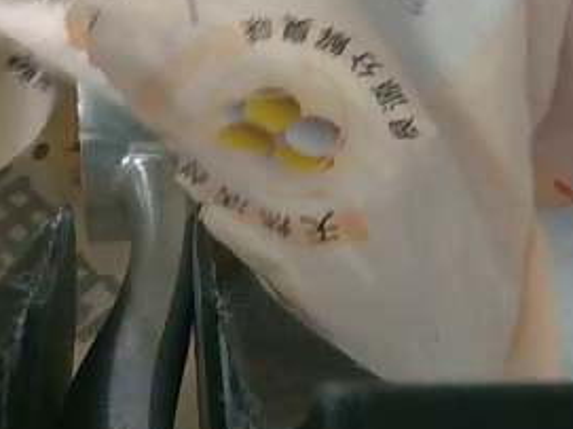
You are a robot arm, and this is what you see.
**Question:** Need depth of the spot at pixel column 409, row 290 from the camera. Measure in inches.
**Answer:** 6.1

**Question:** Compute the depth of the spot at pixel column 305, row 299 in camera coordinates. Measure in inches.
**Answer:** 5.7

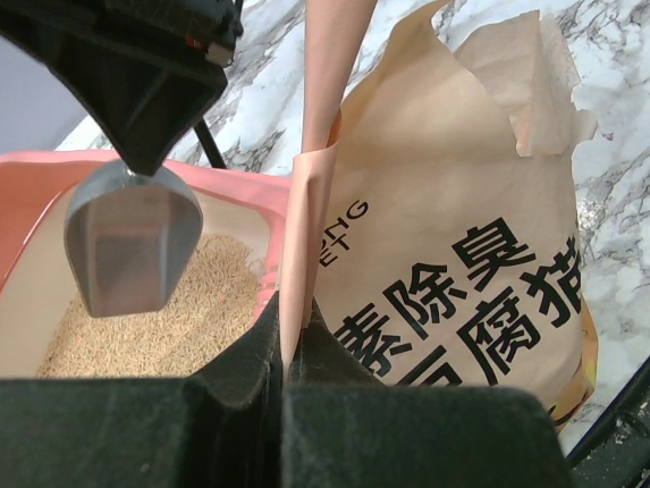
**Question:** Need depth of the spot at pixel column 160, row 354 from the camera. Measure in inches.
**Answer:** 15.8

**Question:** Compute the depth of the spot at pixel column 149, row 47 in camera coordinates. Measure in inches.
**Answer:** 6.2

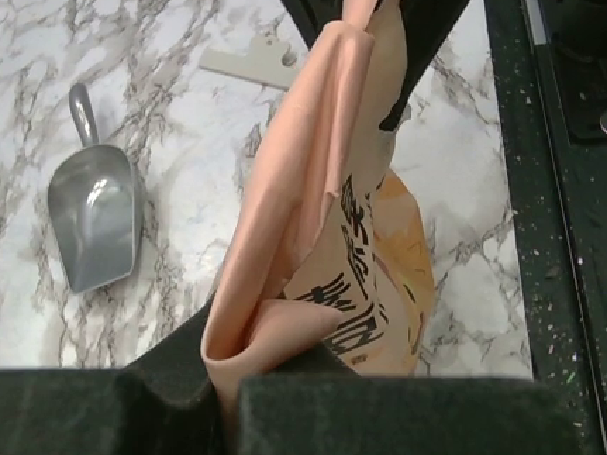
**Question:** Need depth of the spot at pixel column 496, row 31 from the camera. Measure in inches.
**Answer:** 19.6

**Question:** Compute the depth of the spot at pixel column 320, row 347 in camera coordinates. Measure in inches.
**Answer:** 3.6

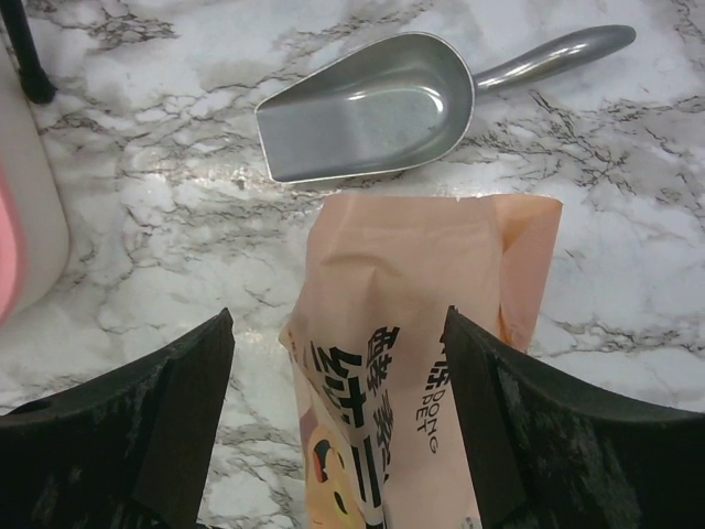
**Question:** Need depth of the spot at pixel column 666, row 204 from the camera. Measure in inches.
**Answer:** 11.3

**Question:** Compute the depth of the spot at pixel column 670, row 258 in camera coordinates. Measure in inches.
**Answer:** 11.4

